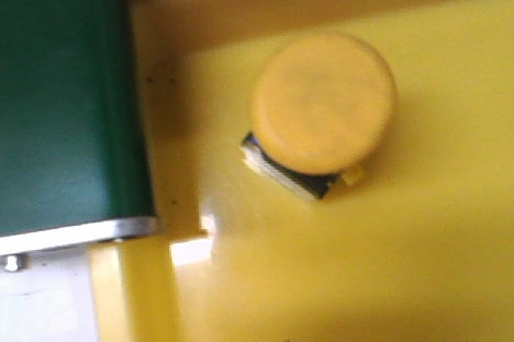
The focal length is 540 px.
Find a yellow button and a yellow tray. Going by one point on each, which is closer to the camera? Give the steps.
Yellow button: at (325, 93), depth ≈ 13.9 cm
Yellow tray: at (413, 276), depth ≈ 20.6 cm
Compare the depths: 13.9 < 20.6
Closer to the camera: yellow button
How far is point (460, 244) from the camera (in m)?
0.20
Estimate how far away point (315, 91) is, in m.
0.14
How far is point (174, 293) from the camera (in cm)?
21.5
